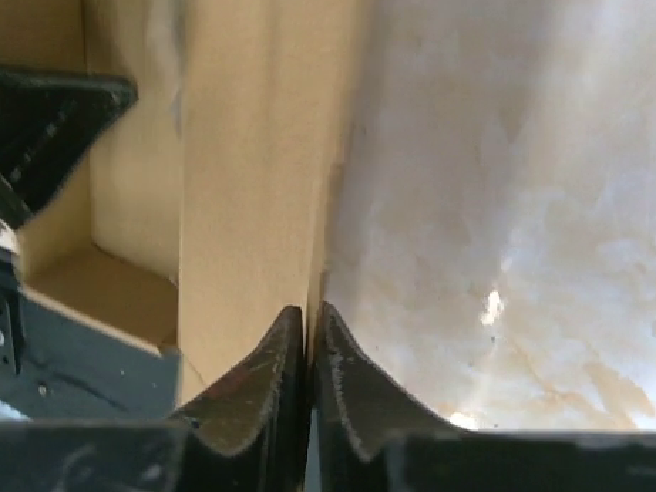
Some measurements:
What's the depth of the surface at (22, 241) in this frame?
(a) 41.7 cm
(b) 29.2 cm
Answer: (b)
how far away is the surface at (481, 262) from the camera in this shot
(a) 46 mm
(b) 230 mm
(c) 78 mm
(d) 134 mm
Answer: (b)
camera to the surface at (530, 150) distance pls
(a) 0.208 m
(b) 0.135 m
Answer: (a)
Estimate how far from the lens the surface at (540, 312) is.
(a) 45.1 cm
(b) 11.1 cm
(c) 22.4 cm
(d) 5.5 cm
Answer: (c)
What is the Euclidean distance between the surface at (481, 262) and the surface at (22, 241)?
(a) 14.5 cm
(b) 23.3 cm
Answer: (b)
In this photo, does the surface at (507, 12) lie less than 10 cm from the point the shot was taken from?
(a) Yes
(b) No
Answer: (b)
